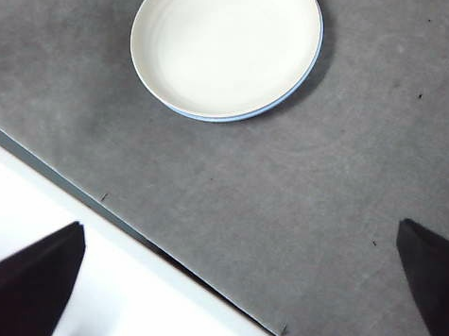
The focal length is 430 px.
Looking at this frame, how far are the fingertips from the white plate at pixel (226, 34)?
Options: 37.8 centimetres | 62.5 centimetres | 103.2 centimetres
37.8 centimetres
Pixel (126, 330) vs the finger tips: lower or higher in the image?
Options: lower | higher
lower
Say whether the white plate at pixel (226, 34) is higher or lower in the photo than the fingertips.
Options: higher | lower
higher
